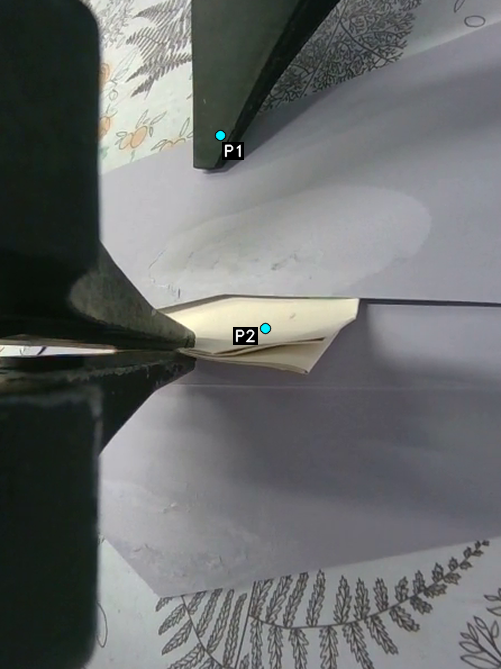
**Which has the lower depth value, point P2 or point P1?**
point P2

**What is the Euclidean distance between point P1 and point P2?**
approximately 84 millimeters

